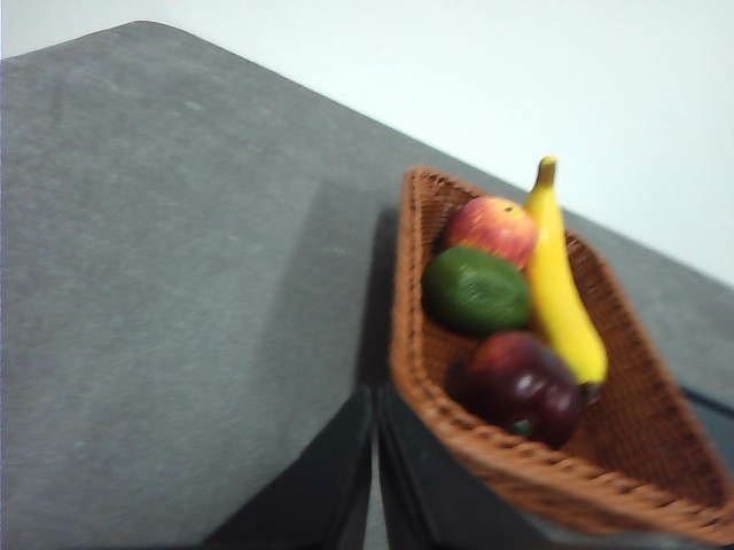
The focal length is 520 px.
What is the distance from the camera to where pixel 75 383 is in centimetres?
22.6

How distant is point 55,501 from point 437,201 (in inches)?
13.65

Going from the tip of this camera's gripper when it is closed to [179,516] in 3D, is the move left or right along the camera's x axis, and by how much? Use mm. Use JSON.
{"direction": "left", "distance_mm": 77}

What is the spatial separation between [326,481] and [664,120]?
0.773m

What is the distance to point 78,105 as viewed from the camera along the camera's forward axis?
0.406 metres

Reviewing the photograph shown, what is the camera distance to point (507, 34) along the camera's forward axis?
2.114 ft

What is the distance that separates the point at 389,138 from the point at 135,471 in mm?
551

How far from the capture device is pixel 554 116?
0.700 meters

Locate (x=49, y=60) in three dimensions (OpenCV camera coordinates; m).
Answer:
(-0.278, -0.185, 0.446)

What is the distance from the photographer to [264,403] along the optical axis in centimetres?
26.1

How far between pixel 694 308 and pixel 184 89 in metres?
0.657

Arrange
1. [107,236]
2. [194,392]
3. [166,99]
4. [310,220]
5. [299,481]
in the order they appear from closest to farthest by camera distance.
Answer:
[299,481], [194,392], [107,236], [310,220], [166,99]

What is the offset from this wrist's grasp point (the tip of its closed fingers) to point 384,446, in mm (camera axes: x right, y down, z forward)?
(1, 4, -21)

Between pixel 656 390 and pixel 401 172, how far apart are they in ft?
1.195

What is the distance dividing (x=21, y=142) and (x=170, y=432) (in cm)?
23.7

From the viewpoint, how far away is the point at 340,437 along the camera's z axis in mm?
95

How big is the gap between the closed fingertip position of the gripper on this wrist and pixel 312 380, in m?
0.169

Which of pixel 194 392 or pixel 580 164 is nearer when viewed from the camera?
pixel 194 392

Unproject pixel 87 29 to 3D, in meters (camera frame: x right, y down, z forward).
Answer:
(-0.357, -0.306, 0.647)

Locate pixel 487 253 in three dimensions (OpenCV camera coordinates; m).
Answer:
(0.077, -0.015, 0.359)

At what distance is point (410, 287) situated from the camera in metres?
0.289

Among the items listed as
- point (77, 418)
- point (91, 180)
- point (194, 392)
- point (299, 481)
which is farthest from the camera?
point (91, 180)

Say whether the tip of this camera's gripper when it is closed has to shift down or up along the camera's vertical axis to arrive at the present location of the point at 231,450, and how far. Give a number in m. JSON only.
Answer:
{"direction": "down", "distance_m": 0.049}

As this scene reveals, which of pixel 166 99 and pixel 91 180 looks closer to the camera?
pixel 91 180

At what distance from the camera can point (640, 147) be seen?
723 mm

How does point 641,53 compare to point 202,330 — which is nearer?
point 202,330

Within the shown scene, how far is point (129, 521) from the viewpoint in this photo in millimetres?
194
